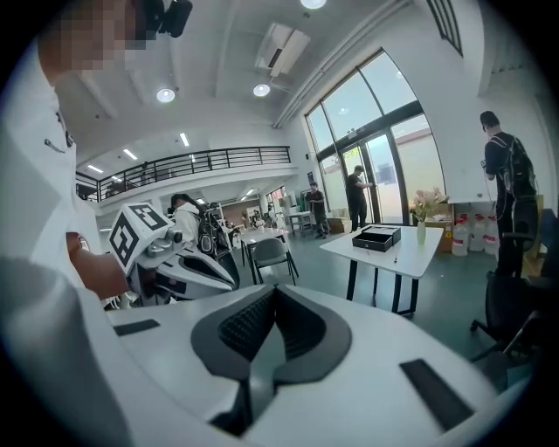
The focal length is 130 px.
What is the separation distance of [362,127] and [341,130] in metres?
0.771

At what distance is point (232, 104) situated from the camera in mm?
4219

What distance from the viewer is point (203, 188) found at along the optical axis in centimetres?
427.8

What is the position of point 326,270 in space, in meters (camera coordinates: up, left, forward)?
(-0.827, -0.791, 2.014)

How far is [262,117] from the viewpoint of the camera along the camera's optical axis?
15.870ft

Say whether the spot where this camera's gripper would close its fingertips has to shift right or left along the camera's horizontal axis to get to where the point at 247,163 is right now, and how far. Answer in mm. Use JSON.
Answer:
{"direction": "left", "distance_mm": 1143}

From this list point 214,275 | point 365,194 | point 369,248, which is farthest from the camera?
point 365,194

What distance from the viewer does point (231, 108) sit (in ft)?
13.990

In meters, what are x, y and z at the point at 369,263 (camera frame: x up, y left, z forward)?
(-0.222, -0.469, 0.577)

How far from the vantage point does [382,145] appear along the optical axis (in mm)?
2520

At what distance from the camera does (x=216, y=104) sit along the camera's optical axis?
396.5 centimetres

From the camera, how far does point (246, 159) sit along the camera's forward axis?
4734 millimetres

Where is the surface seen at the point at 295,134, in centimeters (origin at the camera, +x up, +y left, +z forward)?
(347.2, -72.1, 478.8)

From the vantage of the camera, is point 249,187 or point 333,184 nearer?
point 333,184

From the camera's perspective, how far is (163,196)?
3.691 m

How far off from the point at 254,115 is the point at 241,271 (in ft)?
19.223

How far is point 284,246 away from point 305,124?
16.165 ft

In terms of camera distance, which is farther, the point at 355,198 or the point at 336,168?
the point at 336,168

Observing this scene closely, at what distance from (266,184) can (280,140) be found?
2.131 metres

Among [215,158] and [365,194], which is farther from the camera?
[215,158]

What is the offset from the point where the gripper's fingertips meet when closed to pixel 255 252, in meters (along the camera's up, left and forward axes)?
(-0.351, 0.266, 1.465)

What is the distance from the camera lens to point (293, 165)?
17.005 ft

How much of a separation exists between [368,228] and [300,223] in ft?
11.683

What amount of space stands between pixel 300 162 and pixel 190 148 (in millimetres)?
4296

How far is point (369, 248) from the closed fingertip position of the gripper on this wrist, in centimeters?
84.3

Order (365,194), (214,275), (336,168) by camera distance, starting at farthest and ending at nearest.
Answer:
(336,168)
(365,194)
(214,275)

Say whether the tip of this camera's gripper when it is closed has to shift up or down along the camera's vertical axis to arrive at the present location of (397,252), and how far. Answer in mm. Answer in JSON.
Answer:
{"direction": "down", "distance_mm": 128}
